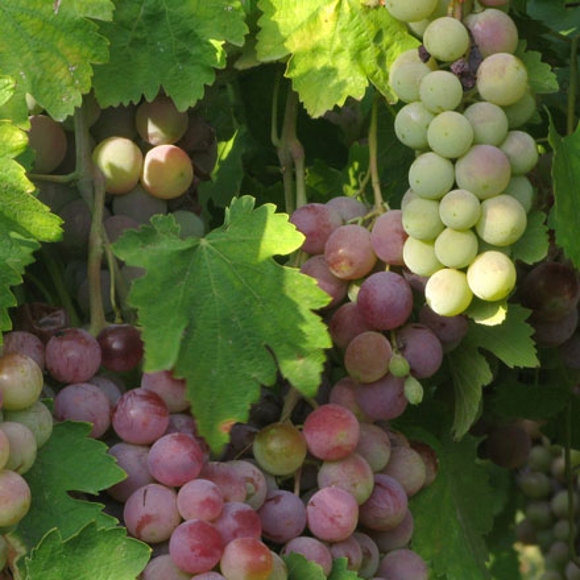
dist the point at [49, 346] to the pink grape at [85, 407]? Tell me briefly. Close to 2.5 cm.
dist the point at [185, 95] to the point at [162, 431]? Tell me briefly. Close to 12.1 cm.
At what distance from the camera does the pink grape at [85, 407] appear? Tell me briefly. 60.5 cm from the camera.
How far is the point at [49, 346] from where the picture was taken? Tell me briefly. Roughly 61.2 cm from the viewpoint.
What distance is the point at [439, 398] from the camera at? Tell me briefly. About 72.2 cm.
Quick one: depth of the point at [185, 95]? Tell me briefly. 64.5 cm, roughly.
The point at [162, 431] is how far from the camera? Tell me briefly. The point at [162, 431] sits about 60.3 cm away.
